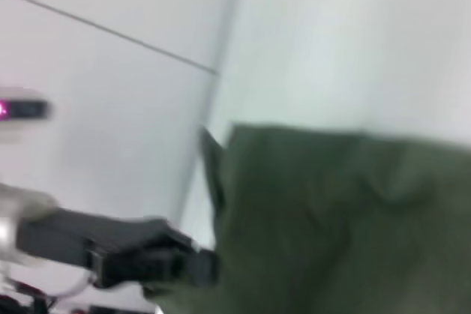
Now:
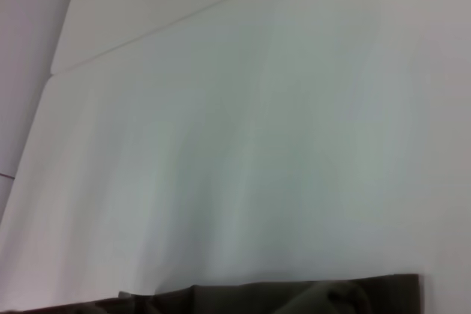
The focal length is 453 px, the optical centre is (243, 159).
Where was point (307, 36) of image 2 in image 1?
out of view
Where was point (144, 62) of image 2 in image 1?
out of view
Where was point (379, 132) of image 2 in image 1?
out of view
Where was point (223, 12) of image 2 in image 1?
out of view
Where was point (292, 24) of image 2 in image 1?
out of view
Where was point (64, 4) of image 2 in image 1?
out of view
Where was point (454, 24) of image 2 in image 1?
out of view
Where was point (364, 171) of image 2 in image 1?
out of view
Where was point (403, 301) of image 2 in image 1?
out of view
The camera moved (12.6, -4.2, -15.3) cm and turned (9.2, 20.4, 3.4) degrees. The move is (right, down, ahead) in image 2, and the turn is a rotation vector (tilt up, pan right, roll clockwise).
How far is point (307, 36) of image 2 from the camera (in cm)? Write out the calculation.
Same point in image 1: out of view, so can't triangulate
Estimated depth: about 40.0 cm
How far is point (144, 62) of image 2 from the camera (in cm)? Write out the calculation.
Same point in image 1: out of view, so can't triangulate
Estimated depth: about 60.6 cm
